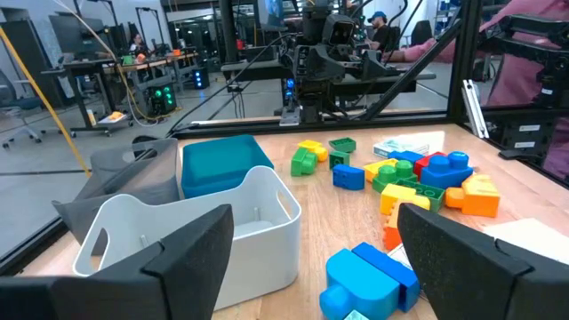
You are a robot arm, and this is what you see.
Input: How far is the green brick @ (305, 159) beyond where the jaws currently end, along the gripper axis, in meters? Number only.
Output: 0.400
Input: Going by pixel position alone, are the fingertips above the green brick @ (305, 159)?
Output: no
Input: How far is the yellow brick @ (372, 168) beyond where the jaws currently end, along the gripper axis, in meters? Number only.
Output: 0.342
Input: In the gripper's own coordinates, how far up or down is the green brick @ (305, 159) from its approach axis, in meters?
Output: 0.118 down
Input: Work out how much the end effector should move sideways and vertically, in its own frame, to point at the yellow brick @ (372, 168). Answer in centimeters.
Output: 12.8 to the right; 11.4 down
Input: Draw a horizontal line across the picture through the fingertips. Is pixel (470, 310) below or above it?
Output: below
